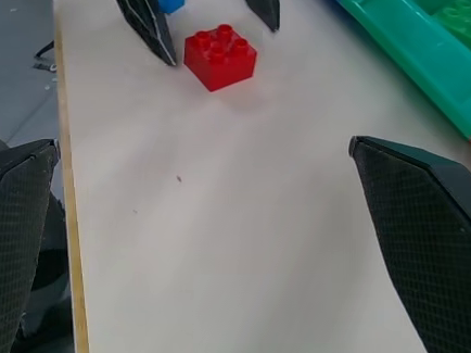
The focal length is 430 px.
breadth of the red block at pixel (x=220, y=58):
3.8 cm
